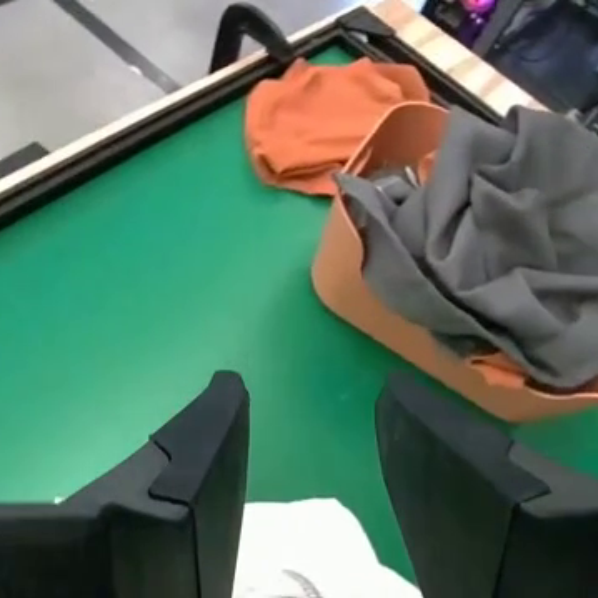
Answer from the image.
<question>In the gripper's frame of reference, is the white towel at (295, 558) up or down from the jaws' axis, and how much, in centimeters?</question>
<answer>16.2 centimetres down.</answer>
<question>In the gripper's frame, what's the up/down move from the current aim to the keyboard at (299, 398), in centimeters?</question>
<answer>No keyboard in view.</answer>
